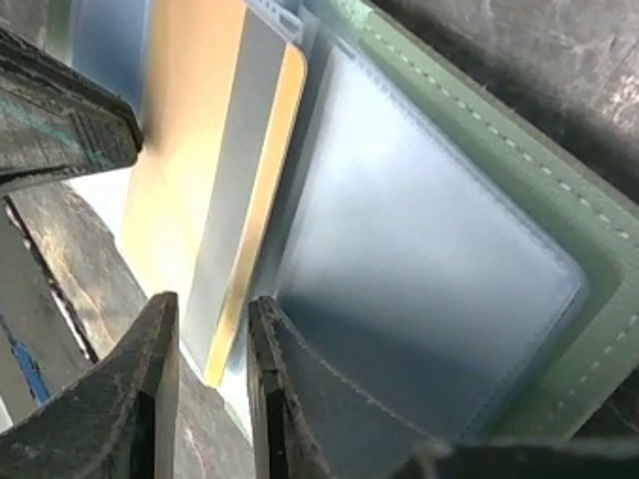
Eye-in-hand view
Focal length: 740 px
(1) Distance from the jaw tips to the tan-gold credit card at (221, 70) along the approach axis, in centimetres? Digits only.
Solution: 3.1
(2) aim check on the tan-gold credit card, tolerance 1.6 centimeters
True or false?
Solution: False
